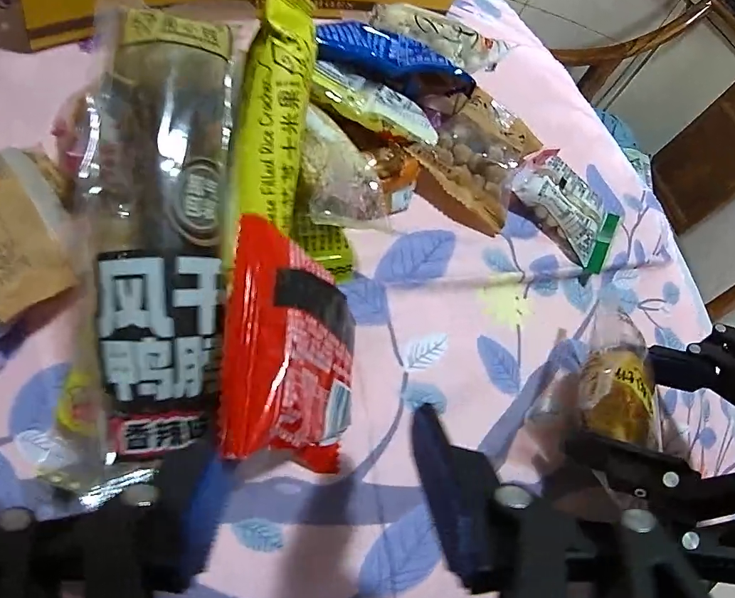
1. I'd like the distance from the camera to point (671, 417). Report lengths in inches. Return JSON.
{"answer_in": 8.7}
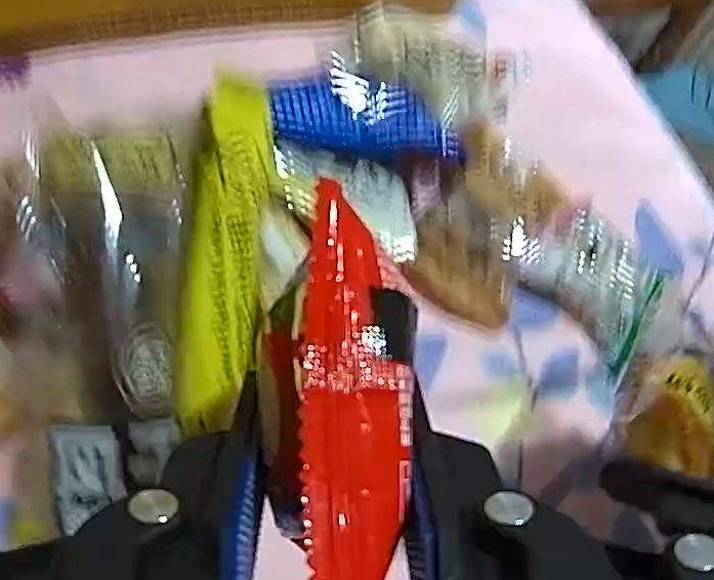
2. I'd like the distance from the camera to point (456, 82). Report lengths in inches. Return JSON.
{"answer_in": 11.0}
